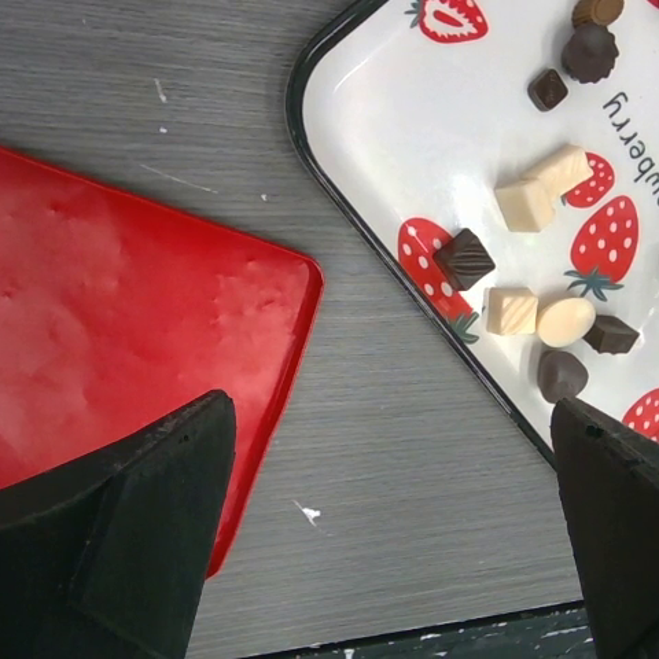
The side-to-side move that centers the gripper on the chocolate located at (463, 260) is 1.5 inches right.
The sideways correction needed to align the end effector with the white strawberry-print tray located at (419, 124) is 0.5 inches right.
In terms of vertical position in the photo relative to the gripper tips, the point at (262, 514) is further down.
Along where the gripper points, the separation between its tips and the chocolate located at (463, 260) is 6.3 inches.
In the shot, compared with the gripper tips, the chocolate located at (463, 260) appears higher.
